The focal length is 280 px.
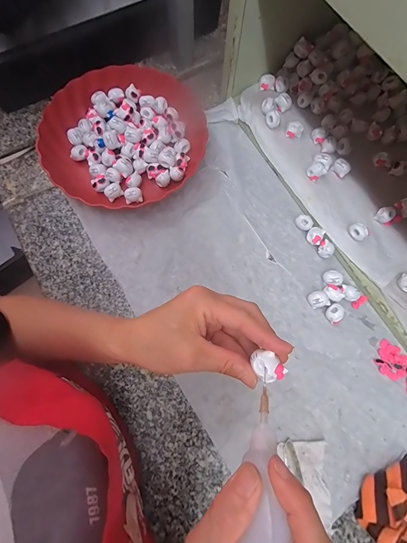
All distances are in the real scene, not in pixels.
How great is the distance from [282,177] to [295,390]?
311 millimetres

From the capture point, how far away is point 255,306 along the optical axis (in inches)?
9.58

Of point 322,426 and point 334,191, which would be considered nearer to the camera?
point 322,426

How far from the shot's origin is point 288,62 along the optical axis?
0.45m

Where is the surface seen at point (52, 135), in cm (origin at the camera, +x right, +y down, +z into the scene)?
(-23.2, -20.9, 42.2)

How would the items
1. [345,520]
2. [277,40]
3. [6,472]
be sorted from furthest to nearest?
[277,40]
[345,520]
[6,472]

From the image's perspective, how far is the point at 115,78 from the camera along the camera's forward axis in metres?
0.45

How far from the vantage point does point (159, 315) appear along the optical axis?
224 mm

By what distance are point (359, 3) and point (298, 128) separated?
0.725 feet

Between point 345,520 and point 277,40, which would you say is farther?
point 277,40

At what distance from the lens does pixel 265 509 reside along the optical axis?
0.528ft

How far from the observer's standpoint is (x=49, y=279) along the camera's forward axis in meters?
0.41

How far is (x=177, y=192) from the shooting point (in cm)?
43.8

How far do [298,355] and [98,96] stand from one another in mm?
498

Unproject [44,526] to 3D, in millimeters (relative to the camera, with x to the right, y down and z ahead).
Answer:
(-97, 154, 176)

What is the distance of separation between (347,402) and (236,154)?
0.40 meters

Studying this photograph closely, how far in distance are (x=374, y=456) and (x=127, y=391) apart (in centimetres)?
32.0

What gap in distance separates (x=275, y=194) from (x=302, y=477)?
382 millimetres

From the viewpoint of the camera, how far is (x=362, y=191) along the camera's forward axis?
0.43 metres

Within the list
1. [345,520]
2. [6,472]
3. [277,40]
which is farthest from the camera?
[277,40]

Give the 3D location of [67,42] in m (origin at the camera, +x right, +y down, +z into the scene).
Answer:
(-0.199, -0.334, 0.395)

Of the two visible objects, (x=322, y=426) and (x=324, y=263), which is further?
(x=324, y=263)

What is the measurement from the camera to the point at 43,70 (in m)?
0.41
